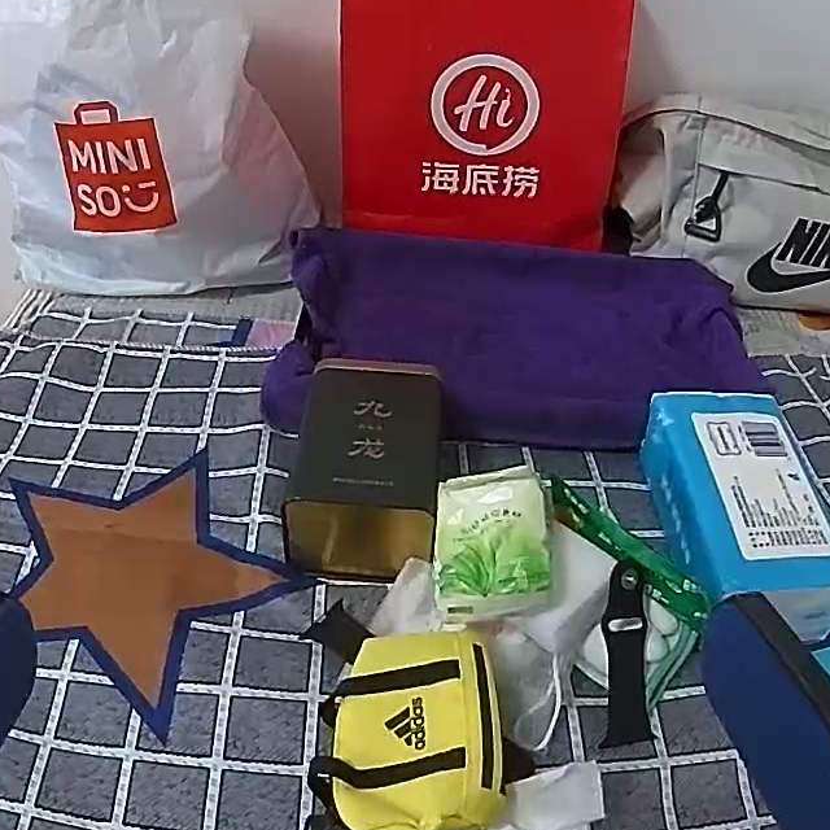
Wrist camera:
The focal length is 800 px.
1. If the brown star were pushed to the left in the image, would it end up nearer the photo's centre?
no
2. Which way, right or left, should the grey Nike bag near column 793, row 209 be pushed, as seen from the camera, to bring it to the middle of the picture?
left
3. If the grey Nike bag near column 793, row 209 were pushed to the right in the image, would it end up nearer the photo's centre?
no
